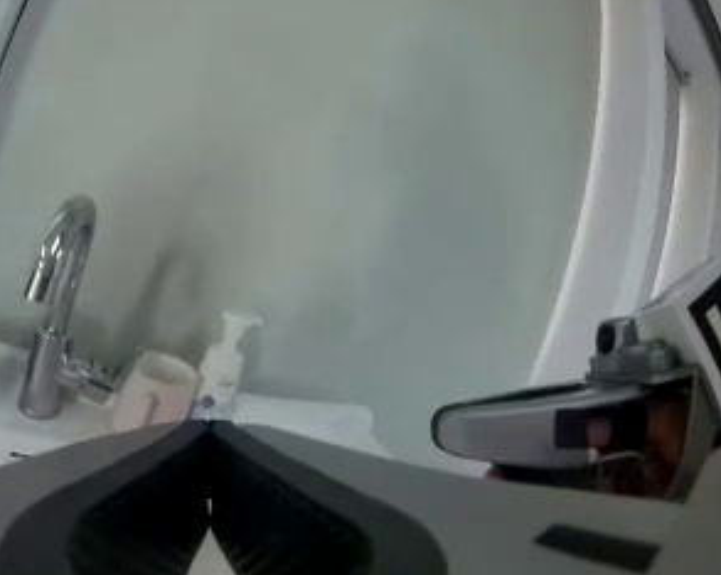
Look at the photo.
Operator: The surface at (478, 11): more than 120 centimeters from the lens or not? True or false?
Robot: false
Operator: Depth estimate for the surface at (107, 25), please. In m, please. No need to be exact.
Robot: 0.39 meters
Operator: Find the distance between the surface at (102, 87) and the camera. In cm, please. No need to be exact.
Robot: 41 centimeters
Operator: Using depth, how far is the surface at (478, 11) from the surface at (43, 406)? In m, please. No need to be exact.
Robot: 1.18 meters
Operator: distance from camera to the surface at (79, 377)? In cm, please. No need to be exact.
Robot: 32 centimeters
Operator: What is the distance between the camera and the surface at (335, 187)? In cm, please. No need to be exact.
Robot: 69 centimeters
